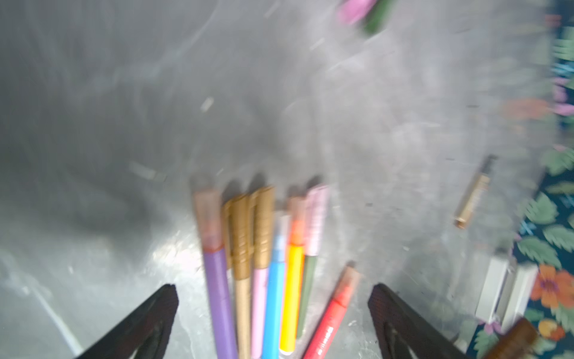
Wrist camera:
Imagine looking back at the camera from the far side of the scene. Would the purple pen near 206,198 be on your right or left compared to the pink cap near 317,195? right
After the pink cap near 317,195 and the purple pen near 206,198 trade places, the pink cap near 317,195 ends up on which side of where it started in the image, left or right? left
